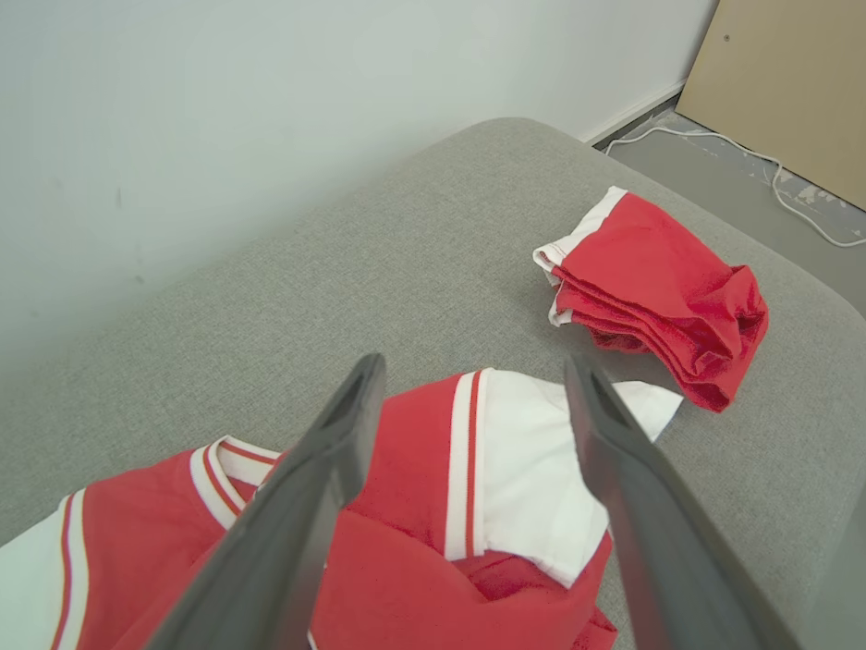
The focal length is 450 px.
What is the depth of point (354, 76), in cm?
49.5
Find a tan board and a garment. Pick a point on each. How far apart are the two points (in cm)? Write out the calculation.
Tan board: at (843, 77), depth ≈ 98.0 cm
Garment: at (650, 289), depth ≈ 29.2 cm
Offset across the image ≈ 89.7 cm
Depth offset = 98.0 - 29.2 = 68.8 cm
Distance = √(offset across the image² + depth offset²) = √(89.7² + 68.8²) = 113.0 cm
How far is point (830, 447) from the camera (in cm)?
31.9
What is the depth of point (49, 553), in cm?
21.7
